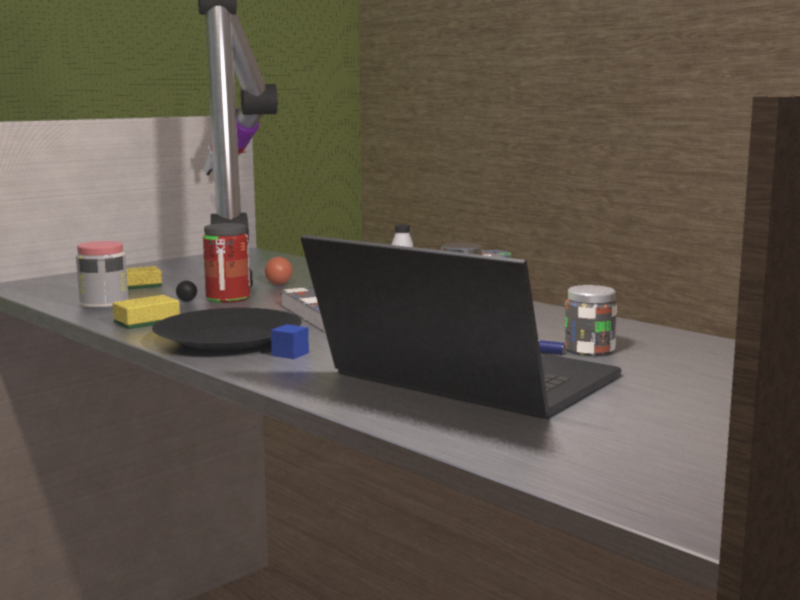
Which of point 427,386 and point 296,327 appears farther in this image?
point 296,327

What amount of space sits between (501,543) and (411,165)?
3.120 metres

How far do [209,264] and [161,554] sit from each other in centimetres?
94.7

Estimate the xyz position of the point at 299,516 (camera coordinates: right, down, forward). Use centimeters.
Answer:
(-30.7, 66.2, 293.5)

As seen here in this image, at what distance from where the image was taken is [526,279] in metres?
1.073

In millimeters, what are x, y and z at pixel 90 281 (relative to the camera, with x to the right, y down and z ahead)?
(-560, -33, 1737)

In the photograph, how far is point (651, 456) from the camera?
3.415 ft

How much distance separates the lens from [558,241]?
15.441ft

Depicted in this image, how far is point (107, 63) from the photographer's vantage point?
4.783 metres

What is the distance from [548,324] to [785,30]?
2.604 m

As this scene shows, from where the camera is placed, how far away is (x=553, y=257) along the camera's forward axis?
15.573 feet

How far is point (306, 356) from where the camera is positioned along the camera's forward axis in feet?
4.714

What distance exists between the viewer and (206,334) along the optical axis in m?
1.552

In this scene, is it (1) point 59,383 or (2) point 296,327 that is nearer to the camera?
(2) point 296,327

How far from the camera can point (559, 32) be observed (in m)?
4.519

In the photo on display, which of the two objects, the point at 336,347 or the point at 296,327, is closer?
the point at 336,347

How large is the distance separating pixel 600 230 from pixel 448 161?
3.609 ft
